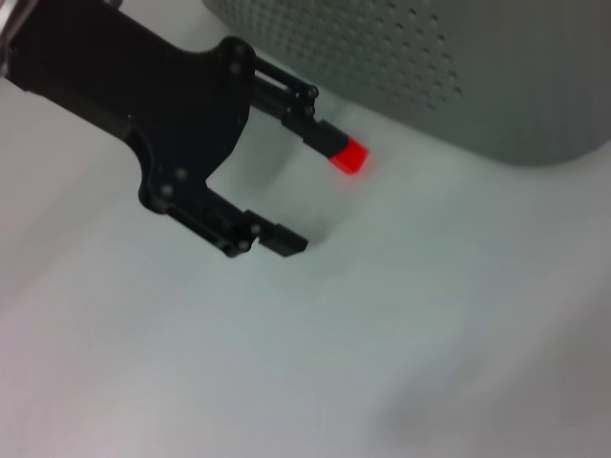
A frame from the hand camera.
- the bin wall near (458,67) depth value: 8.9 inches
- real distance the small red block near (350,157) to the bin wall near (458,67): 3.9 inches
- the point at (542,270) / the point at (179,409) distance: 7.5 inches
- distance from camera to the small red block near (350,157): 12.4 inches
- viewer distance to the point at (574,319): 9.4 inches
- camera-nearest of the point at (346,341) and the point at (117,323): The point at (346,341)
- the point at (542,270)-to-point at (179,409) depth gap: 1.9 inches
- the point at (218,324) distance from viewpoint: 12.4 inches
